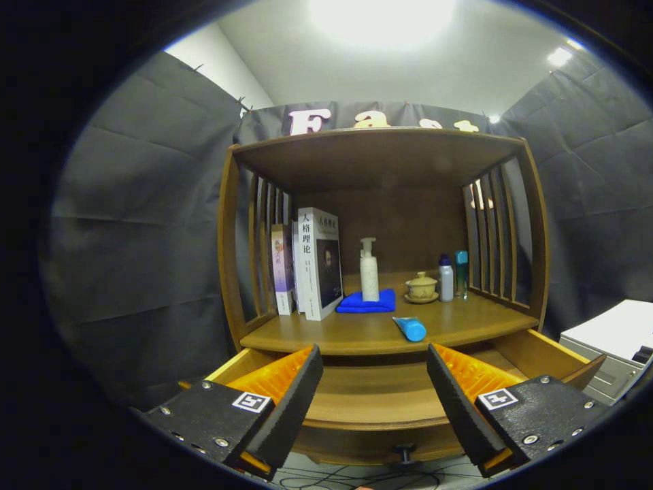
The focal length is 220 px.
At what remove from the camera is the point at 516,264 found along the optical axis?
32.1 cm

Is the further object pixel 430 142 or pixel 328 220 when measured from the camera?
pixel 328 220

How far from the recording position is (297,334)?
1.226 ft

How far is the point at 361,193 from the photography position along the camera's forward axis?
648 millimetres

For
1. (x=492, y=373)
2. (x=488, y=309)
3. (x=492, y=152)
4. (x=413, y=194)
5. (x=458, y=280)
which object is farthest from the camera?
(x=413, y=194)

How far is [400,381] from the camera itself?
0.323m

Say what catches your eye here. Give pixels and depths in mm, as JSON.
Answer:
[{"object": "tube", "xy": [411, 329], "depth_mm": 292}, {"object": "countertop", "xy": [351, 335], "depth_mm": 354}, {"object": "drawer", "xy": [379, 398], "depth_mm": 283}]

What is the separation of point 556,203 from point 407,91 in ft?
4.508

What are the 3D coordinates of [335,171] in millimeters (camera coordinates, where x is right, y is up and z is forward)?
(14, 193, 490)

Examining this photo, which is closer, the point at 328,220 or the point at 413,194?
the point at 328,220

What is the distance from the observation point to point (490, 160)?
347mm

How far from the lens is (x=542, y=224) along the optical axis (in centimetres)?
22.7

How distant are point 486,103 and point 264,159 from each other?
180.4cm

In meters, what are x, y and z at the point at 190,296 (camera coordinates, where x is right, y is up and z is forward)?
(-0.584, -0.230, 0.786)

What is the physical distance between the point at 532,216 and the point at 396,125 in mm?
1134

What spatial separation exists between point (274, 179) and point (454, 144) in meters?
0.402

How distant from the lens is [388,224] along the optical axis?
0.631 meters

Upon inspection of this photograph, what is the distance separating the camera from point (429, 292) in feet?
1.577
